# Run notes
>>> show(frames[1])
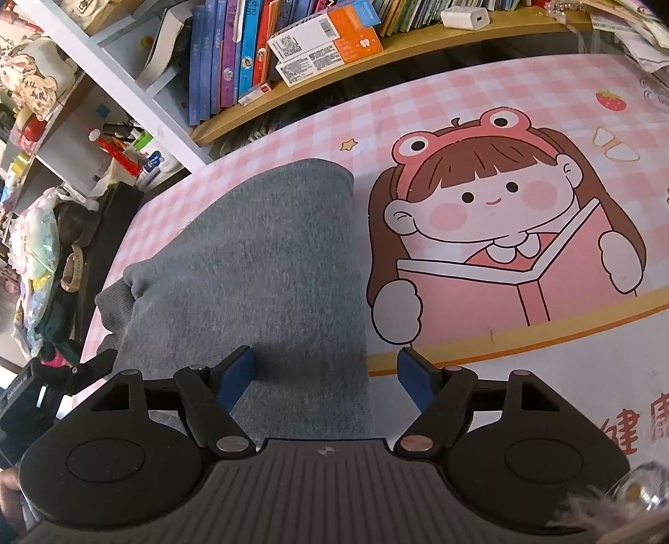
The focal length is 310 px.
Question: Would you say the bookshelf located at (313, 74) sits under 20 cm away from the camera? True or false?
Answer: false

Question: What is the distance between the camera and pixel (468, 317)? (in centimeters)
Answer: 17.0 cm

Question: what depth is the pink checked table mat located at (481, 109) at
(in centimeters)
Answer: 24.6 cm

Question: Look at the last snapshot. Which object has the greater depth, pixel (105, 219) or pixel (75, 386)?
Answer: pixel (105, 219)

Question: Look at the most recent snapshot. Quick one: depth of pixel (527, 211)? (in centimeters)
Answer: 17.9 cm

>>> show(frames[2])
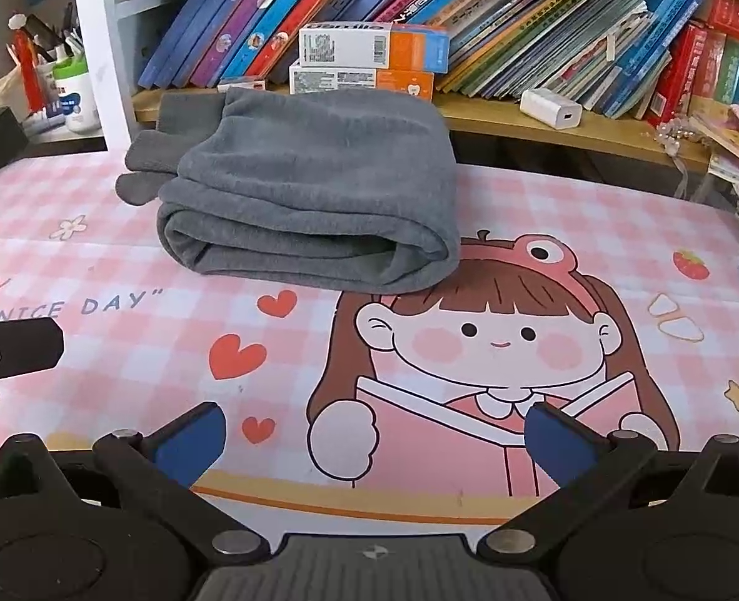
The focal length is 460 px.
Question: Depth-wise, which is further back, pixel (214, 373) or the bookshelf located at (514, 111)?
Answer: the bookshelf located at (514, 111)

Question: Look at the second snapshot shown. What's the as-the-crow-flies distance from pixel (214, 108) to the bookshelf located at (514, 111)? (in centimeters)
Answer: 30.3 cm

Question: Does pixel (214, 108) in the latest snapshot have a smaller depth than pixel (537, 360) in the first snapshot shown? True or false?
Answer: false

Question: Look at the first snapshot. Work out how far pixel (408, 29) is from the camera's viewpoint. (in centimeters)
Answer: 32.4 cm

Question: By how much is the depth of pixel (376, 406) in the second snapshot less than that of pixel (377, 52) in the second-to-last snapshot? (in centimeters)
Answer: 9.0 cm

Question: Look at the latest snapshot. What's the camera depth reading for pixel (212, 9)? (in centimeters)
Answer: 42.7 cm

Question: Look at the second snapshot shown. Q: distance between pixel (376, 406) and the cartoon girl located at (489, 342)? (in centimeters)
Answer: 7.9 cm

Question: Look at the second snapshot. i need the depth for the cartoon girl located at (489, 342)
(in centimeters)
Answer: 26.6 cm

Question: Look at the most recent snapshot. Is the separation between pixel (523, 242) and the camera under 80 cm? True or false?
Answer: true

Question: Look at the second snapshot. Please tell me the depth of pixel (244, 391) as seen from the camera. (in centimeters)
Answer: 23.7 cm

